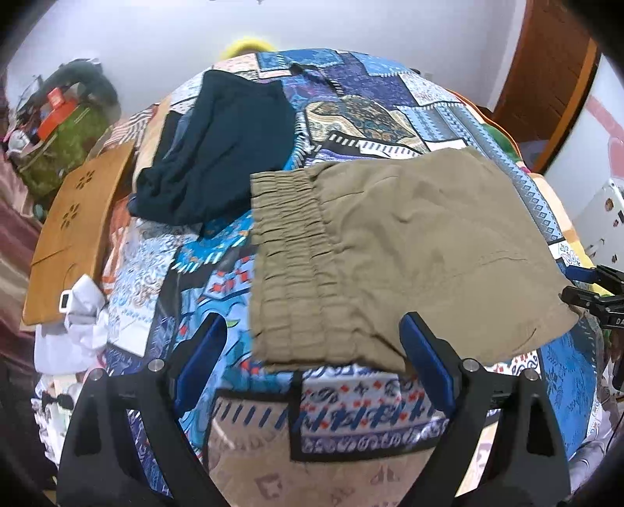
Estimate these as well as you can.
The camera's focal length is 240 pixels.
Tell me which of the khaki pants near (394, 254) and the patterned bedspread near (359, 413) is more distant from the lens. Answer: the khaki pants
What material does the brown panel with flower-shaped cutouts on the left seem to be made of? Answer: Wood
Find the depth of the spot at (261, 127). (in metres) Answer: 0.362 metres
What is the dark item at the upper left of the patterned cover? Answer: It is a folded piece of dark fabric, probably clothing.
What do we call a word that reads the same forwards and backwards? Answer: A word that reads the same in both directions is called a palindrome.
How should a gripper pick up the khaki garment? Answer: Pinch the gathered waistband and lift gently.
